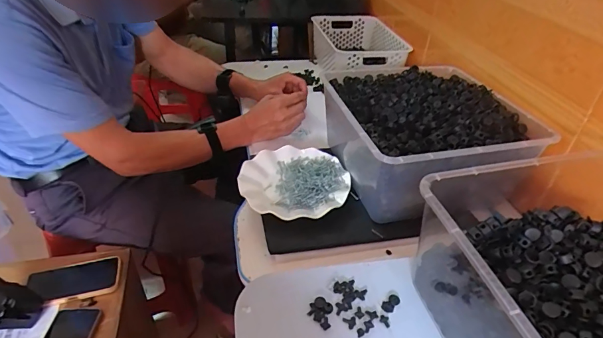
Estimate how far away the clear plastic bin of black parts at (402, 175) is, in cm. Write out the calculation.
Edge pixels: (327, 137), (559, 137)
Actual size ≈ 40.6 cm
Apparent size = 559 − 327 = 232 px
Focal length ≈ 390 px
Depth = focal length × actual size / apparent size = 390 × 40.6 / 232 = 68.2 cm
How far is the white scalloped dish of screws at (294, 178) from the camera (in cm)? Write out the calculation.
Edge pixels: (238, 186), (350, 177)
Actual size ≈ 19.0 cm
Apparent size = √((350 − 238)² + (186 − 177)²) = 112 px
Depth = focal length × actual size / apparent size = 390 × 19.0 / 112 = 66.2 cm
